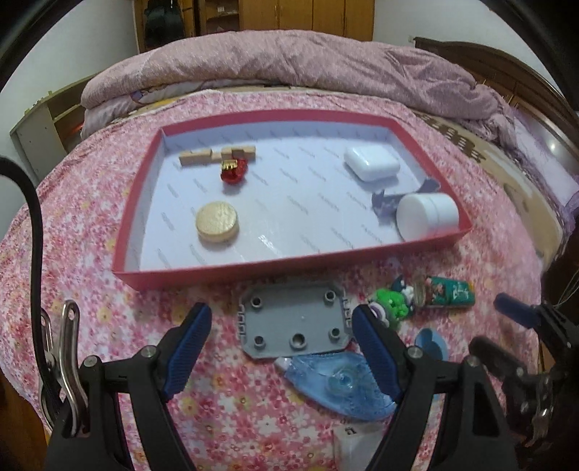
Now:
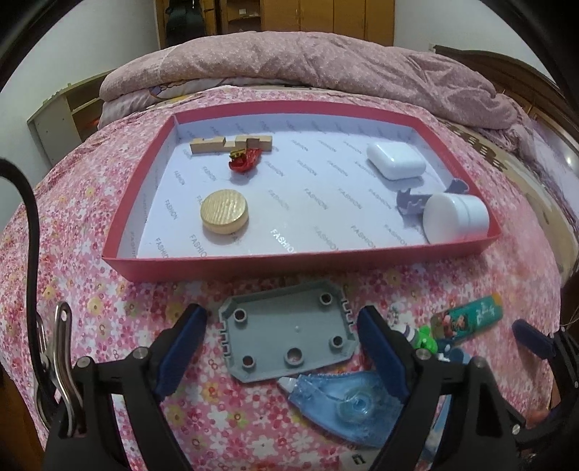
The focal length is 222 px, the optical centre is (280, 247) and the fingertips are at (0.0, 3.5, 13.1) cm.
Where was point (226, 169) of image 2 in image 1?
[215, 180]
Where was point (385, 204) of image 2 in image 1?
[361, 206]
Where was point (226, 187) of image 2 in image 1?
[216, 198]
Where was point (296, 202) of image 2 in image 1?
[280, 209]
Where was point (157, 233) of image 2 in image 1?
[156, 244]
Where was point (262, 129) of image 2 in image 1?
[245, 138]
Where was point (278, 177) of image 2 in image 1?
[263, 186]
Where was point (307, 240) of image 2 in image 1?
[292, 243]
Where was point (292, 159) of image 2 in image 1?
[275, 168]
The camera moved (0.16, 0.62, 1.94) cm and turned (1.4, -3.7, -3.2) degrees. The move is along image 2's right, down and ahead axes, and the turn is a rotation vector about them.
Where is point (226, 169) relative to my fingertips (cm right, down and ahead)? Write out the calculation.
Same point in image 1: (215, 180)
Lens distortion: small
With the camera's turn undone = (215, 180) rotated by (-1.4, 3.7, 3.2) degrees = (234, 184)
Parallax in y = 184 - 169 = 15 px
Pixels from centre = 184 - 247 = -63 px
Depth = (focal length × move down - pixels from centre × move ahead) / parallax = (222 × 0.62 - (-63) × 1.94) / 15 = (137.64 - (-122.22)) / 15 = 259.86 / 15 = 17.3 cm
Right of the camera ≈ -4.5 cm
Down from the camera ≈ -6.5 cm
Offset = (right, down, depth) - fingertips = (-4.5, -6.5, 17.3) - (0.0, 3.5, 13.1) = (-4.5, -10.0, 4.2) cm
Between the fingers? no
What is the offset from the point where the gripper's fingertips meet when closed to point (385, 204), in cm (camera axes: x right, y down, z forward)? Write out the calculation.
Same point in image 1: (361, 206)
Lens distortion: small
With the camera's turn undone = (361, 206) rotated by (-1.4, 3.7, 3.2) degrees = (379, 216)
Parallax in y = 216 - 204 = 12 px
Pixels from centre = 216 - 247 = -31 px
Depth = (focal length × move down - pixels from centre × move ahead) / parallax = (222 × 0.62 - (-31) × 1.94) / 12 = (137.64 - (-60.14)) / 12 = 197.78 / 12 = 16.5 cm
Right of the camera ≈ 8.6 cm
Down from the camera ≈ -3.5 cm
Offset = (right, down, depth) - fingertips = (8.6, -3.5, 16.5) - (0.0, 3.5, 13.1) = (8.6, -7.0, 3.4) cm
Between the fingers? no
